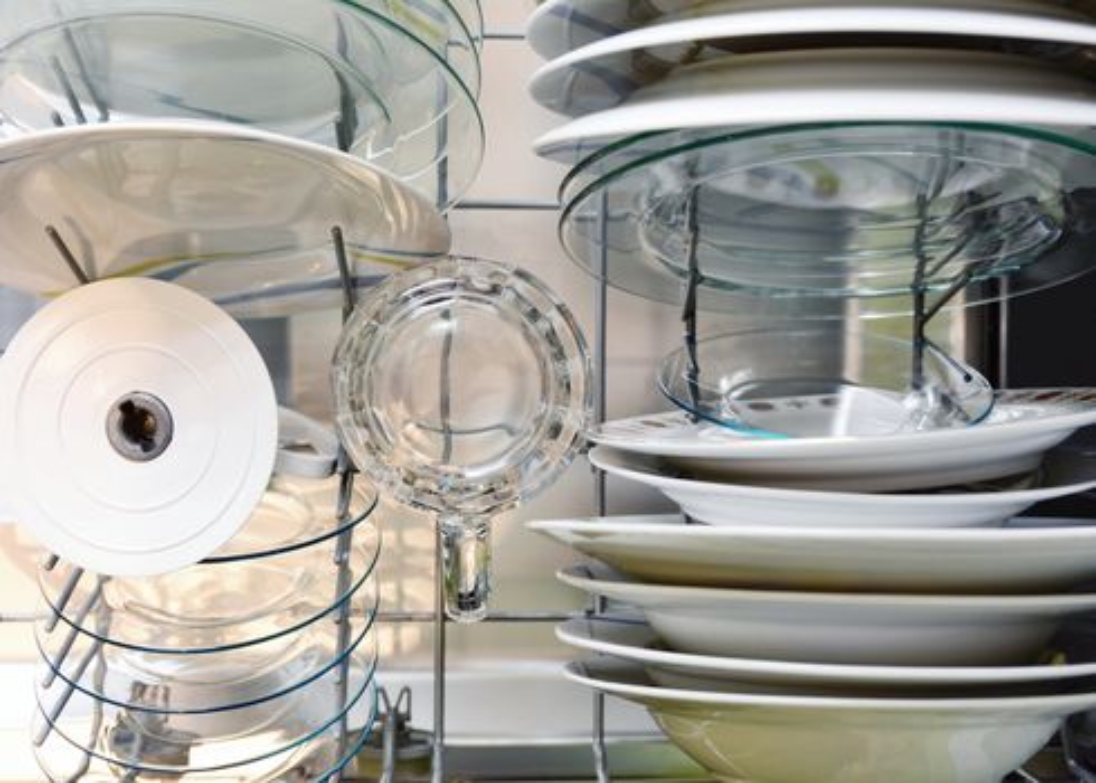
What would you say the width of the transparent glassware @ (461,401) is, in metres? Tell me briefly.
Answer: roughly 0.088 meters
Can u tell how long the glass bowl @ (824,383) is
Report lengths in metres. Tell me briefly.
Answer: Roughly 0.127 meters.
How far is it from the transparent glassware @ (461,401) over to the clear glass bowl @ (206,670), in metres? Tell me briefly.
Answer: Somewhere around 0.135 meters.
